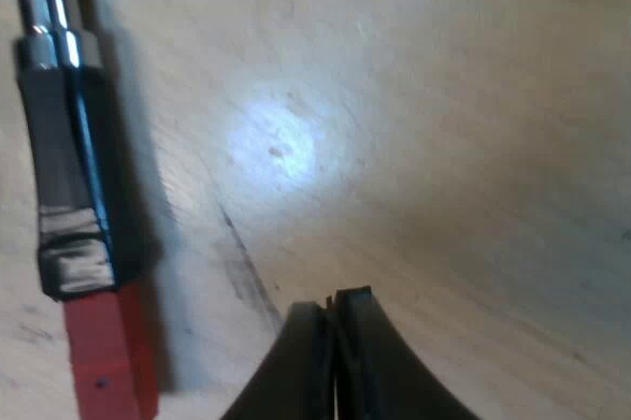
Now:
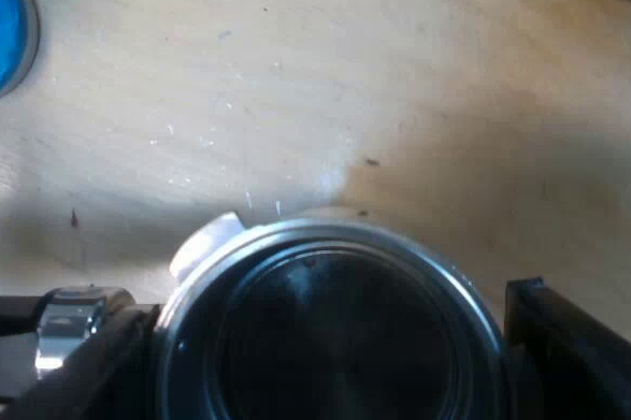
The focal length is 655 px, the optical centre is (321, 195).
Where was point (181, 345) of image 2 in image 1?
out of view
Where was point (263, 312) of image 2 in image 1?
out of view
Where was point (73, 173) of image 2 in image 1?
out of view
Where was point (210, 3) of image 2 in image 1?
out of view
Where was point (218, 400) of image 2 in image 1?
out of view
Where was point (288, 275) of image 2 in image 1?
out of view
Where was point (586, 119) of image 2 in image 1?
out of view
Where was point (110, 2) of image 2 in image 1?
out of view
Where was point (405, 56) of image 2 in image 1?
out of view
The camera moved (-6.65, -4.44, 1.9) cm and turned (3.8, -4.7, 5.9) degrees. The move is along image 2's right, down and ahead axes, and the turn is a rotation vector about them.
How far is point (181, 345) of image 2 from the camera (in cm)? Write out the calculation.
In image 1: out of view, so can't triangulate
Estimated depth ≈ 10.6 cm
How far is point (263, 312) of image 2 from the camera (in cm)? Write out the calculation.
In image 1: out of view, so can't triangulate
Estimated depth ≈ 11.4 cm
